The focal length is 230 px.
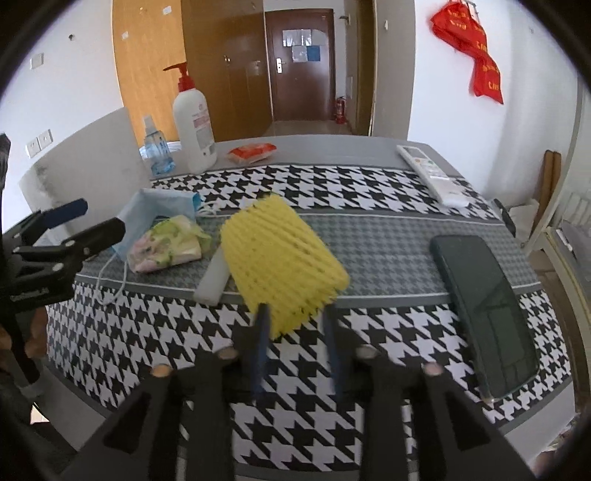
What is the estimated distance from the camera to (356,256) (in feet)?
0.65

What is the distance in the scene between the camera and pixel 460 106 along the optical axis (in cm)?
82.6

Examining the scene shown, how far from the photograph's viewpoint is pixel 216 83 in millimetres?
1296

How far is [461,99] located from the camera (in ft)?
2.60

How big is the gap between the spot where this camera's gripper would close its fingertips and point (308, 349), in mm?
33

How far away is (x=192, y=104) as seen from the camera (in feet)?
0.87

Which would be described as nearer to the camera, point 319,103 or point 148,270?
point 148,270

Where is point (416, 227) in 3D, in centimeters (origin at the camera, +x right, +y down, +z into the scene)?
(13.2, -2.6, 22.1)

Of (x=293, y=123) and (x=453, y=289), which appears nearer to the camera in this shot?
(x=453, y=289)

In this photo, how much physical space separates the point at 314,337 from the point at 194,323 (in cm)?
9.2

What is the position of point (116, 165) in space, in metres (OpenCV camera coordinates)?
(-0.257, -0.123, 0.232)

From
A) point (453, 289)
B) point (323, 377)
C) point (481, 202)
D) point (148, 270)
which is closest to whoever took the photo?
point (323, 377)

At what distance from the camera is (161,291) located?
0.18m

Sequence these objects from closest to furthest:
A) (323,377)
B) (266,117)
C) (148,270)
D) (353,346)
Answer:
(353,346) → (323,377) → (148,270) → (266,117)

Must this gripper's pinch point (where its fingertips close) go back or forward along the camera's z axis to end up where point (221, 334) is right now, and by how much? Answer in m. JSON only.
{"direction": "forward", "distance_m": 0.023}

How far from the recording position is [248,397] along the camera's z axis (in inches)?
2.54

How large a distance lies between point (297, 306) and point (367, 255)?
0.10 metres

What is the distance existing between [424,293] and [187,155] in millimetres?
379

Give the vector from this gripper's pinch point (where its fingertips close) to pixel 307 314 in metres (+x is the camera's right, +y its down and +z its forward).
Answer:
(0.007, 0.004, 0.014)

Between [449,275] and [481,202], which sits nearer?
[449,275]

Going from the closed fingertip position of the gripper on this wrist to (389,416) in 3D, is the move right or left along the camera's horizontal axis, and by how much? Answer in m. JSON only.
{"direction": "right", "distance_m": 0.025}

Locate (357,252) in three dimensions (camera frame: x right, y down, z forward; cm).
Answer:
(5.6, 0.1, 20.2)

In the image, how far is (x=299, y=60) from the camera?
2.55 m

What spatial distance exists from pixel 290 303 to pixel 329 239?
9.9 centimetres

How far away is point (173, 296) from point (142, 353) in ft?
0.19

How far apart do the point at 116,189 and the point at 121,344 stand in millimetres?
226

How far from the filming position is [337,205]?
9.95 inches
